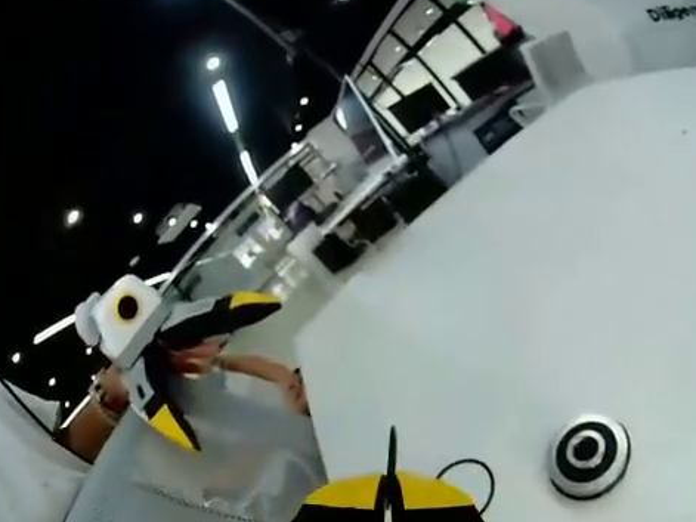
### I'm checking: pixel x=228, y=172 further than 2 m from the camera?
yes

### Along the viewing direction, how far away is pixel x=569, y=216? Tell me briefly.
Seen from the camera, pixel x=569, y=216 lies at a depth of 27.0 cm.

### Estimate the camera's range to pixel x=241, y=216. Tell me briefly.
The range from the camera to pixel x=241, y=216 is 472.9 cm.

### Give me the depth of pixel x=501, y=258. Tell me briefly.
In camera coordinates, pixel x=501, y=258 has a depth of 30.4 cm.

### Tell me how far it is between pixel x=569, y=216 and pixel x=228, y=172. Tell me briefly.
Measured in 3D, the distance from pixel x=569, y=216 to pixel x=228, y=172 is 485.1 cm.

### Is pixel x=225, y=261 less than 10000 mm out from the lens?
yes

